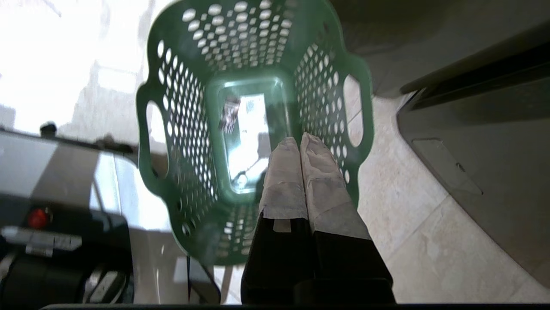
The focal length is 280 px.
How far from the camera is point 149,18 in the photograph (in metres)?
0.681

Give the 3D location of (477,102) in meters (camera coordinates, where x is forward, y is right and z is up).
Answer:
(0.461, 0.341, 0.090)

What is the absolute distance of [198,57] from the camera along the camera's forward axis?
53.6 cm

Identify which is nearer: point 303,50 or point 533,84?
point 533,84

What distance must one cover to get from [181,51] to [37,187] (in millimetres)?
316

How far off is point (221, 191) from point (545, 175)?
2.034 ft

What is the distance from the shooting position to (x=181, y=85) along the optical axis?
49.9cm

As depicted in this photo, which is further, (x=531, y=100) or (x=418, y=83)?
(x=418, y=83)

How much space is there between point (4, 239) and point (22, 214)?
5.4cm

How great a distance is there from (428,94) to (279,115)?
1.145 ft

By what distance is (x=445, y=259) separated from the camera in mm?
791

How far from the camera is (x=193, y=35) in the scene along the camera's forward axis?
47.0cm

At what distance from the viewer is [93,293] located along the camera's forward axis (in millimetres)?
429

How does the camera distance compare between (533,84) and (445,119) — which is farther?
(445,119)

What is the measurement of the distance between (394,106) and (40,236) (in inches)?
32.27

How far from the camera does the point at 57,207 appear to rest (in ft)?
1.426

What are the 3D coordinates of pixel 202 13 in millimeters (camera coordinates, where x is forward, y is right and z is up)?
(433, -116, 224)

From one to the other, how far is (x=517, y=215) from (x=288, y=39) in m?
0.614

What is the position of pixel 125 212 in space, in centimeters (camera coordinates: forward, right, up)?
(45.1, -24.7, -9.4)

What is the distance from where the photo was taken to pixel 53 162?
43.1 centimetres

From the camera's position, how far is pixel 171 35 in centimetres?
42.5
